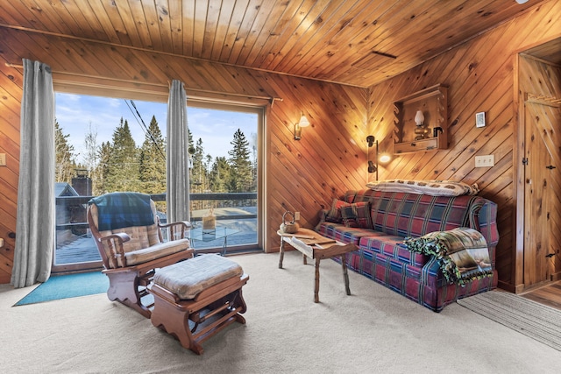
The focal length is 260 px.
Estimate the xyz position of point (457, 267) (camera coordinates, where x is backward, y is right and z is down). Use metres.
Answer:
(-2.18, 1.46, 0.67)

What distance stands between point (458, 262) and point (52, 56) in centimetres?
457

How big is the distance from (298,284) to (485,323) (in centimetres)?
157

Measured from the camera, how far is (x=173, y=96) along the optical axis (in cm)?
331

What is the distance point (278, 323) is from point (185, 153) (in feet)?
7.66

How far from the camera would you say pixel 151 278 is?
8.20 ft

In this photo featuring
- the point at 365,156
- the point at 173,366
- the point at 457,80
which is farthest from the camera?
the point at 365,156

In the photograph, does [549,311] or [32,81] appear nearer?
[549,311]

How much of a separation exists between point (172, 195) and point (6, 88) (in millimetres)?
2004

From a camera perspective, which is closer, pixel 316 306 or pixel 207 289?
pixel 207 289

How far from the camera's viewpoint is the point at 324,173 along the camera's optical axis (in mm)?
4250

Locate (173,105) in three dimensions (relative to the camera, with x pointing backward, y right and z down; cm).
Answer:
(-332, -134, -103)

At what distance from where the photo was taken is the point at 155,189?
3.47 meters

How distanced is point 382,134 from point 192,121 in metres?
2.95

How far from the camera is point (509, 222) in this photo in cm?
265

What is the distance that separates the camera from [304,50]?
3281 mm

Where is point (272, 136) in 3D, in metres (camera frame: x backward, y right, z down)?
(-3.92, -0.12, -0.75)

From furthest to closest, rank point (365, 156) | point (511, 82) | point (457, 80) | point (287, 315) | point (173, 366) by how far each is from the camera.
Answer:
point (365, 156) > point (457, 80) > point (511, 82) > point (287, 315) > point (173, 366)

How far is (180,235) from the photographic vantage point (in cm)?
325

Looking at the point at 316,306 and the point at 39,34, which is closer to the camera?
the point at 316,306

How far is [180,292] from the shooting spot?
1.68 m

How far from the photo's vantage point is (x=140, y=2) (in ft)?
7.85

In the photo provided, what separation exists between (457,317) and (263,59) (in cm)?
351
